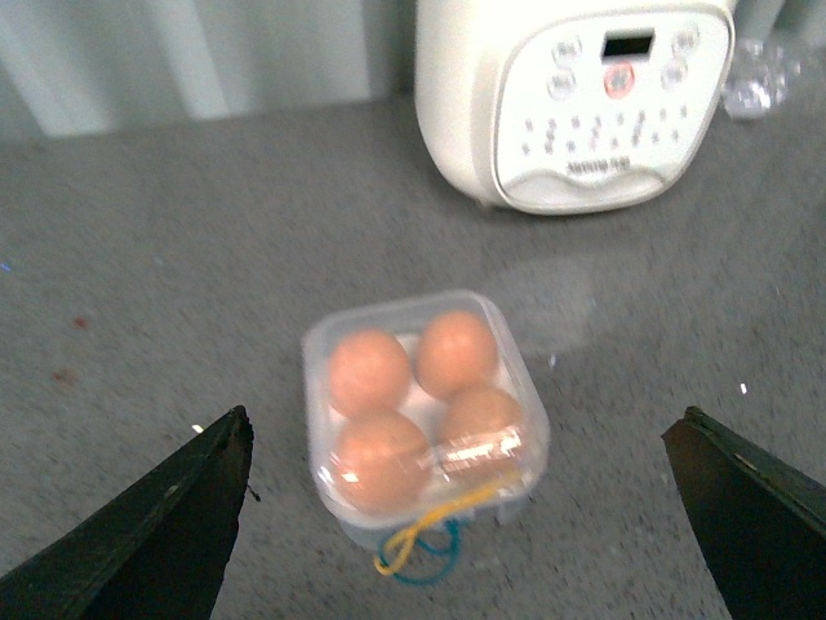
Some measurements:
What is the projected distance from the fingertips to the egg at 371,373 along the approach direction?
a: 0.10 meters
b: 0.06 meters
a
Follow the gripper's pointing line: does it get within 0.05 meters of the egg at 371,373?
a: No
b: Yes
a
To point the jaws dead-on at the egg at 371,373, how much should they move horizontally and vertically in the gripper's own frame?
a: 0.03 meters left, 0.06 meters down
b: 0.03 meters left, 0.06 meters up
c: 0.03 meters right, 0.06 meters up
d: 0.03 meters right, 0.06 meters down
a
